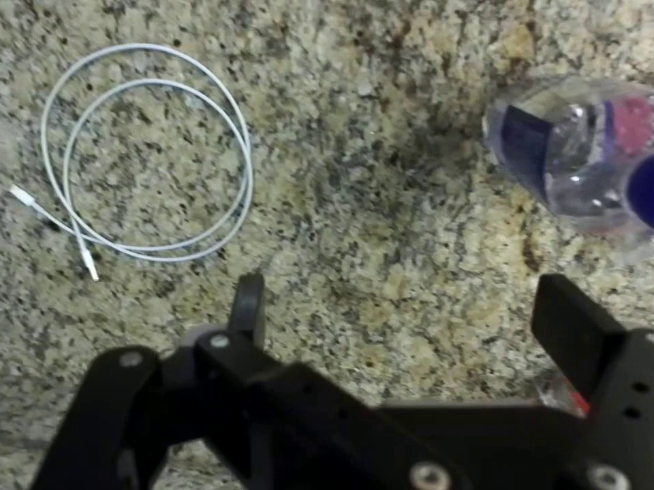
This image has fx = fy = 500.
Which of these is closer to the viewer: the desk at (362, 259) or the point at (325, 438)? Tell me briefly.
Should be the point at (325, 438).
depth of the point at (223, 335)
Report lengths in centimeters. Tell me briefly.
Roughly 12 cm from the viewpoint.
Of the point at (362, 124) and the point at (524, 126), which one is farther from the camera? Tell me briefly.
The point at (362, 124) is farther.
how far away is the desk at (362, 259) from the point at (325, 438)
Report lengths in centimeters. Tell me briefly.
The distance is about 32 cm.
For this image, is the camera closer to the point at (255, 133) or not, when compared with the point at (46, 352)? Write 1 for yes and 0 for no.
1
